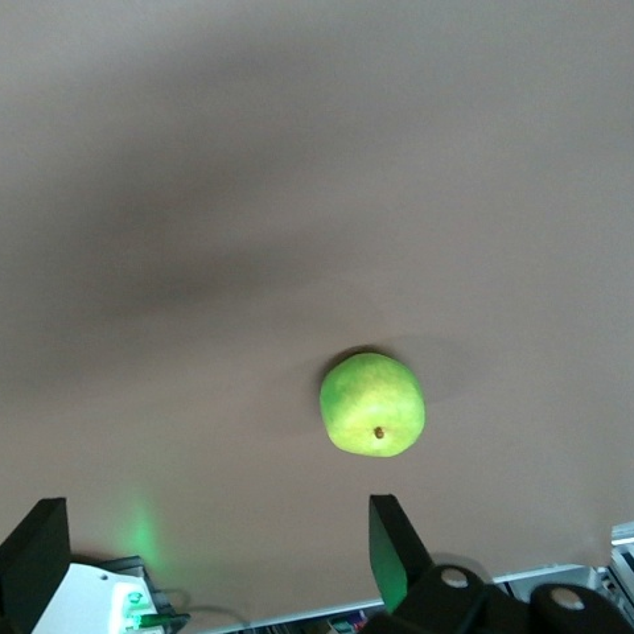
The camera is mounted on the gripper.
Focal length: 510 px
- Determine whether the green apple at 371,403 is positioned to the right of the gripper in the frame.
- Yep
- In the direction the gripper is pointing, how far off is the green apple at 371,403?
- Approximately 8.2 inches
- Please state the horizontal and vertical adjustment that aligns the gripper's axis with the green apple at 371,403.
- 3.9 inches to the right, then 1.0 inches down
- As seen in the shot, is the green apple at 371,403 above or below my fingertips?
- Above
